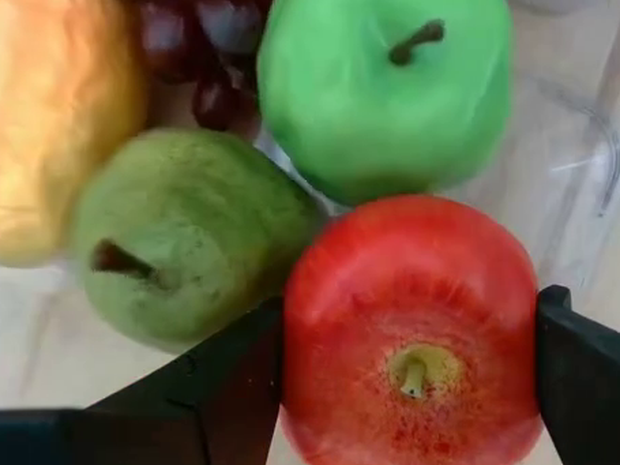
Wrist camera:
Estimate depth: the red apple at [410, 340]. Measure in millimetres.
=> 90 mm
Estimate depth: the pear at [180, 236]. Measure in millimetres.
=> 110 mm
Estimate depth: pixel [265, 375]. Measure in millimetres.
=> 86 mm
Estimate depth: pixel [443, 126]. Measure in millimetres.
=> 108 mm
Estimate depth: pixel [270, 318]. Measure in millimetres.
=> 93 mm
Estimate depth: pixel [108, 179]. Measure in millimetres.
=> 125 mm
